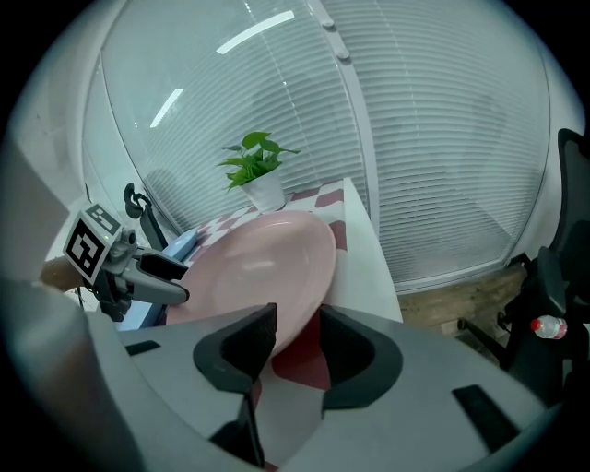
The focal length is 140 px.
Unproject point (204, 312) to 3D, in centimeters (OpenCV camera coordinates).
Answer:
(-13.0, 10.6, 15.9)

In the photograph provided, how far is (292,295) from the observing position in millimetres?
142

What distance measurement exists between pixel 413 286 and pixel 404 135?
81.4 centimetres

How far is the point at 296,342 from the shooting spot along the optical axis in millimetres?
102

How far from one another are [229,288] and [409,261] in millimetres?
745

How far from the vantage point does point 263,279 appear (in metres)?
0.17

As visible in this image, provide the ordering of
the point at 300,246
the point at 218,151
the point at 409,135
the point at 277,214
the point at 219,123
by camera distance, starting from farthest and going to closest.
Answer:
the point at 218,151 → the point at 219,123 → the point at 409,135 → the point at 277,214 → the point at 300,246

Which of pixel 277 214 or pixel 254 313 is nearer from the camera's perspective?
pixel 254 313

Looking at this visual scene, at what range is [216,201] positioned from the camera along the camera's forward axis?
0.57m

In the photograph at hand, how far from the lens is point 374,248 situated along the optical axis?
0.15 meters

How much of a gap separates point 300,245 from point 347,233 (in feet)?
0.22

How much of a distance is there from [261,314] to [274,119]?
0.47 metres

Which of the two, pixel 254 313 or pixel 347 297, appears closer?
pixel 254 313

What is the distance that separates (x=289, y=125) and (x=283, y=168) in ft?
0.43

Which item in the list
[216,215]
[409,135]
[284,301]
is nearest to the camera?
[284,301]

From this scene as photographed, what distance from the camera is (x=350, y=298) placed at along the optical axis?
11.6 centimetres

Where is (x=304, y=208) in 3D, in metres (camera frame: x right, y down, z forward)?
(0.017, -0.062, 0.308)

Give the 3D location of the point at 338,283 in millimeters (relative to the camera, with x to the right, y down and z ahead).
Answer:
(42, 48, 133)

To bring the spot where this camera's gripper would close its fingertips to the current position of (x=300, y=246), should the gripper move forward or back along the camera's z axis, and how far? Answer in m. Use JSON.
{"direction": "forward", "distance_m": 0.080}

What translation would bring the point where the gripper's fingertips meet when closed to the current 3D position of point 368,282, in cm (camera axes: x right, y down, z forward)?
(7.5, -0.9, 1.4)

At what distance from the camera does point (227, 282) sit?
198 mm

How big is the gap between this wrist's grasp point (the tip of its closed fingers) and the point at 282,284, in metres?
0.05

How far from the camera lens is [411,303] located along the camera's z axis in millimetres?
682

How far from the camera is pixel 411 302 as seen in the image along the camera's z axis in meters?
0.69

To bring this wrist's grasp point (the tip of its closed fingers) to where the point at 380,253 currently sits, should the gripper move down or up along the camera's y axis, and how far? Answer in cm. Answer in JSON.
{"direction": "up", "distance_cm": 3.3}

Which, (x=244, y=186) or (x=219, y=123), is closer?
(x=244, y=186)

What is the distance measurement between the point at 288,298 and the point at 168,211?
1002mm
